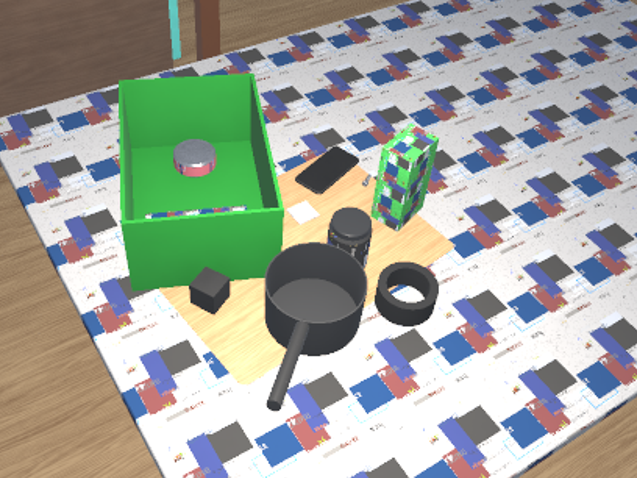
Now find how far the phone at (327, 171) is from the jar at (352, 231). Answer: 0.3 metres.
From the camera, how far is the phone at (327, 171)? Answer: 1.6 metres.
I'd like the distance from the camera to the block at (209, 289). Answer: 1.3 metres.
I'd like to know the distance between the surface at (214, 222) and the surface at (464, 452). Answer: 0.5 metres.
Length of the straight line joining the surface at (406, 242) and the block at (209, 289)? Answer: 0.4 metres.
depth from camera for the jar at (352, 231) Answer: 1.3 metres.
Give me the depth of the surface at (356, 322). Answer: 1.3 metres.
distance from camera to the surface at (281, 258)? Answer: 1.3 metres.
